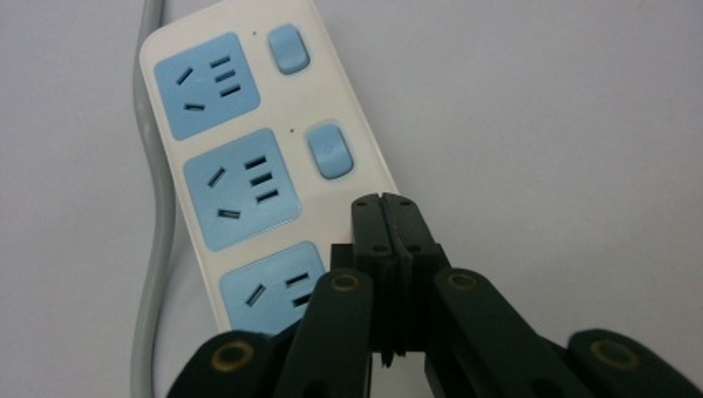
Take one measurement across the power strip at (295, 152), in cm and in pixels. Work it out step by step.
Physical size ≈ 7.1 cm
Edge pixels: (176, 190), (370, 129)
Size in pixels = √((370 − 176)² + (190 − 129)²) = 203 px
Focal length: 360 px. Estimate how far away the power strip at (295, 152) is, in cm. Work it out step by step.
Depth = focal length × physical size ÷ size in pixels = 360 × 7.1 ÷ 203 = 12.6 cm
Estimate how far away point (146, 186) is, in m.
0.160
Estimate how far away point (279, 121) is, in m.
0.127
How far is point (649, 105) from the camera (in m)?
0.146
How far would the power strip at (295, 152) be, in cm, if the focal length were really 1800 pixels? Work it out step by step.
Depth = focal length × physical size ÷ size in pixels = 1800 × 7.1 ÷ 203 = 63.0 cm
